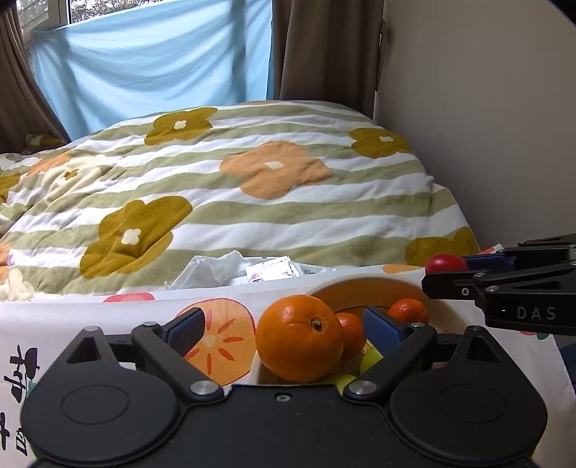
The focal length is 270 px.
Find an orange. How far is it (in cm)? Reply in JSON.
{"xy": [301, 337], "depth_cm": 15.2}
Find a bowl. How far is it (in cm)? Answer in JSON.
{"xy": [364, 292], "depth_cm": 22.6}
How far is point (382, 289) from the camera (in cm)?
22.6
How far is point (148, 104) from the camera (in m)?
1.13
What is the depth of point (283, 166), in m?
0.72
